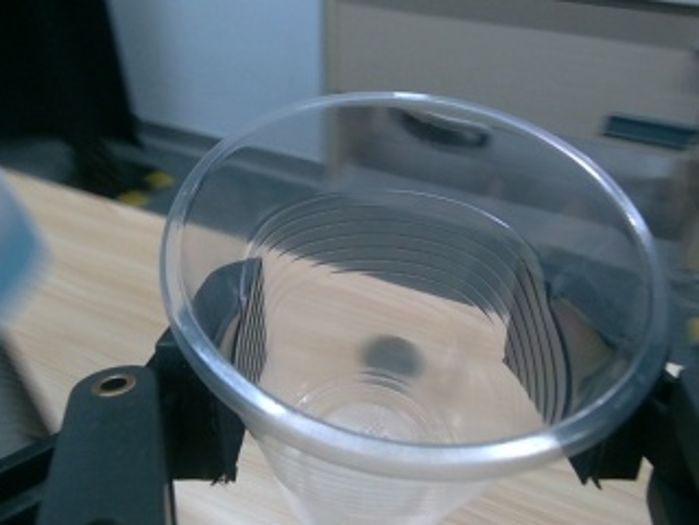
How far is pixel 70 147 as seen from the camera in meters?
1.514

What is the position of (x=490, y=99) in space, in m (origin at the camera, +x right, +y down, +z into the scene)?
(0.396, -0.458, 1.332)

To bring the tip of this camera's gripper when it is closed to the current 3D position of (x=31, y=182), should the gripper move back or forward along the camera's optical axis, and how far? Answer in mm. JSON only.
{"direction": "forward", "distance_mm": 452}

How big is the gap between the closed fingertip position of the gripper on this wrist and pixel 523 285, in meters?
0.047

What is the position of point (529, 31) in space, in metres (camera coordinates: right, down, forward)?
(0.453, -0.580, 1.187)

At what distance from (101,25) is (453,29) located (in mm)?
1001

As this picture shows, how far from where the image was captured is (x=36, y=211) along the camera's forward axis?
0.521m

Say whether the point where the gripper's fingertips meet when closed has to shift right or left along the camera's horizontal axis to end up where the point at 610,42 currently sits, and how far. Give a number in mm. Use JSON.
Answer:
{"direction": "right", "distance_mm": 626}

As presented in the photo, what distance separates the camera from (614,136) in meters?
1.281

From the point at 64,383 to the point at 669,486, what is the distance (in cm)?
39.9

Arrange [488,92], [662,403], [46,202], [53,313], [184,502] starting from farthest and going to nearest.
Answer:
1. [488,92]
2. [46,202]
3. [53,313]
4. [184,502]
5. [662,403]

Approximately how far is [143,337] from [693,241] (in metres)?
1.523

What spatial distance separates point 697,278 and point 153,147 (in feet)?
6.255

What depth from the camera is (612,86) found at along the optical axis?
3.951ft

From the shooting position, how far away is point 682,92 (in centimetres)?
116.4

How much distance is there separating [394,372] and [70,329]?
0.331 m

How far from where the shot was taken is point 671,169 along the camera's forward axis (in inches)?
59.19

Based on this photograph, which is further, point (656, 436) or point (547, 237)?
point (547, 237)

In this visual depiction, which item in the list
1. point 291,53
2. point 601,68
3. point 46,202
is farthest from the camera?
point 291,53

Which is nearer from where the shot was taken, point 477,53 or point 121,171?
point 477,53

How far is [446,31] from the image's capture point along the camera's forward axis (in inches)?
49.42

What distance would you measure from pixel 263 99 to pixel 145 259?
124.9 cm

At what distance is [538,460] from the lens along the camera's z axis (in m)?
0.060

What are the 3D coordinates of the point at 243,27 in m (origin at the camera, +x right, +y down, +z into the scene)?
(-0.323, -0.718, 1.443)

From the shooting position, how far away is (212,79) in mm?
1606

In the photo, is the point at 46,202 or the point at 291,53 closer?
the point at 46,202

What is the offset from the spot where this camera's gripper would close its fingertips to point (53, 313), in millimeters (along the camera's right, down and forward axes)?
(-267, 38, 300)
